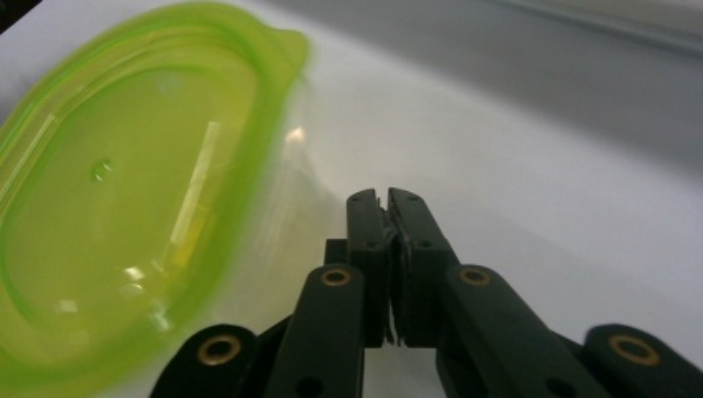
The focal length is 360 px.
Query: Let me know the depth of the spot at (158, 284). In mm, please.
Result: 139 millimetres
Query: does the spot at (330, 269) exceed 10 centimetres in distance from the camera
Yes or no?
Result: no
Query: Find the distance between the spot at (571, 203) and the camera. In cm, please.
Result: 10.6 centimetres
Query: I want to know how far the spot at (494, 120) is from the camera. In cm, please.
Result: 12.5 centimetres
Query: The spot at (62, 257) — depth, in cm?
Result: 17.0 centimetres
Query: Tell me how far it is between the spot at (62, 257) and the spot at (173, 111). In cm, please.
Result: 8.8 centimetres
